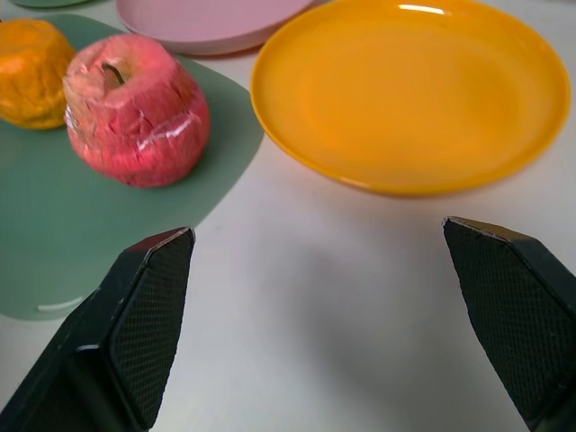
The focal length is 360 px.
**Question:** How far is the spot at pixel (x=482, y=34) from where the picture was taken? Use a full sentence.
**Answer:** In camera coordinates, the spot at pixel (x=482, y=34) has a depth of 260 millimetres.

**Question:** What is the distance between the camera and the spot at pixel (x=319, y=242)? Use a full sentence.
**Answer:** The distance between the camera and the spot at pixel (x=319, y=242) comes out to 192 millimetres.

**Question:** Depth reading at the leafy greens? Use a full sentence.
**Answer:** The camera can't see the leafy greens from here.

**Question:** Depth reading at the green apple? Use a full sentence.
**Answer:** I don't see any green apple in this image.

